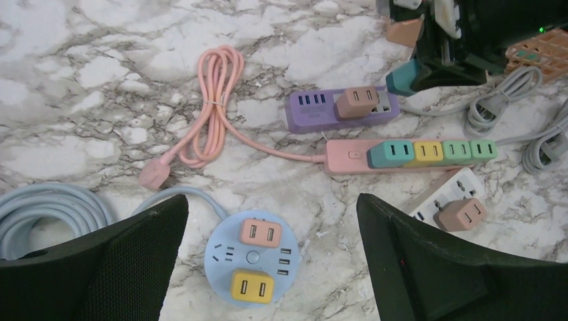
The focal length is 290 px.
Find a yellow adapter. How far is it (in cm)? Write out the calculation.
Pixel: (251, 282)
Endpoints: (231, 283), (273, 289)
Span in pixels = sqrt((273 - 231)**2 + (289 - 283)**2) = 42 px
Physical span ~ 4.1 cm
Depth = focal length * physical span / span in pixels = 290 * 4.1 / 42 = 28.3 cm
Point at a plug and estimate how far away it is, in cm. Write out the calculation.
Pixel: (358, 100)
Endpoints: (335, 104), (378, 100)
Span in pixels = sqrt((378 - 335)**2 + (104 - 100)**2) = 43 px
Physical span ~ 5.2 cm
Depth = focal length * physical span / span in pixels = 290 * 5.2 / 43 = 35.1 cm
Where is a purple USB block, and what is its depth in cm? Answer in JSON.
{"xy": [310, 106], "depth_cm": 38.5}
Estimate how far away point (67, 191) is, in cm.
29.8
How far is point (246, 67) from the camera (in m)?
0.412
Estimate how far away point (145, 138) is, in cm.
36.2
